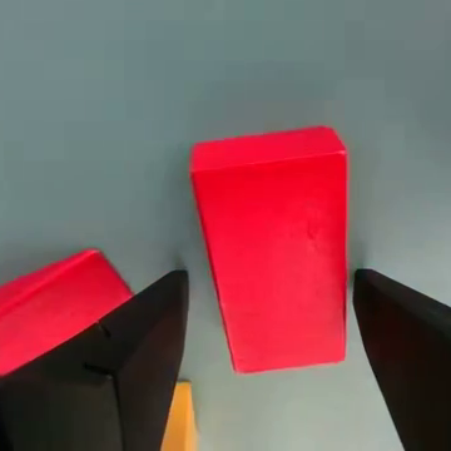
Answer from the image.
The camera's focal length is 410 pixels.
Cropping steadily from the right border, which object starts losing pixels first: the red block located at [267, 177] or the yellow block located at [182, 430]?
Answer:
The red block
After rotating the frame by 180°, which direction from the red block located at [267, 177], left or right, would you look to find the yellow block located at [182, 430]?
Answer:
Right
